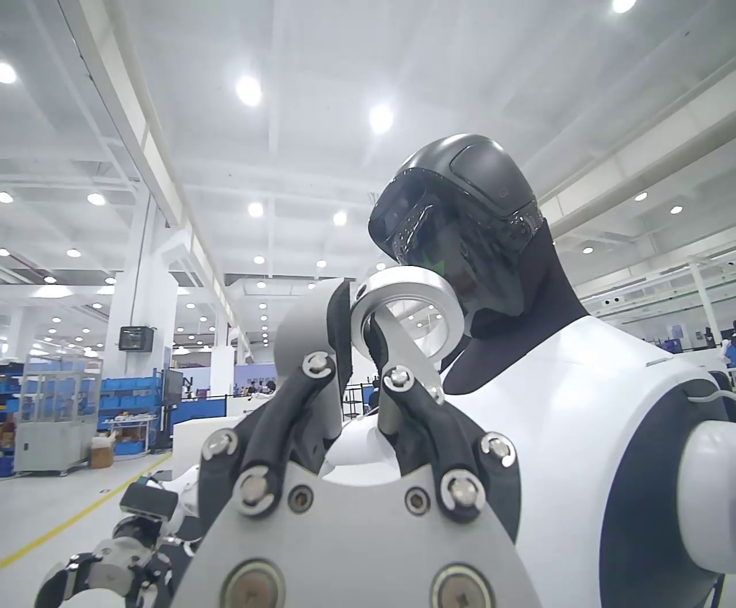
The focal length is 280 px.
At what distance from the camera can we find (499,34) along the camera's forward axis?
347.8 centimetres

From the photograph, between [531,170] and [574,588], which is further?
[531,170]

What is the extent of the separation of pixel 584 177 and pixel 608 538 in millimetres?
7739

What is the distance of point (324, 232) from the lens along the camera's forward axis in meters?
7.116

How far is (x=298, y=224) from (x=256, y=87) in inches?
119.64

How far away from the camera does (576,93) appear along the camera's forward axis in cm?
415.2

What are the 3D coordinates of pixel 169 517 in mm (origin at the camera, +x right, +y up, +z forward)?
(-254, -282, 348)

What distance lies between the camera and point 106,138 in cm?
422.8

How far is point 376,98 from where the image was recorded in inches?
169.31

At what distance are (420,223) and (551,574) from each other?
313mm

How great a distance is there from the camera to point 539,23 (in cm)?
331.4

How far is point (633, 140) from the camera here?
15.288 feet

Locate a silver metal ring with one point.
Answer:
(409, 313)

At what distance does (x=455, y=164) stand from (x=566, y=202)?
7588 millimetres

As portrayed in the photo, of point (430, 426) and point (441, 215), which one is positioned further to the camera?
point (441, 215)

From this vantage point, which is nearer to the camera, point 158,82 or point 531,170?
point 158,82

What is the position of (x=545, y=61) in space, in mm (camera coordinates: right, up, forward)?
(2771, 3651, 3752)

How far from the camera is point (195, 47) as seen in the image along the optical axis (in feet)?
11.552
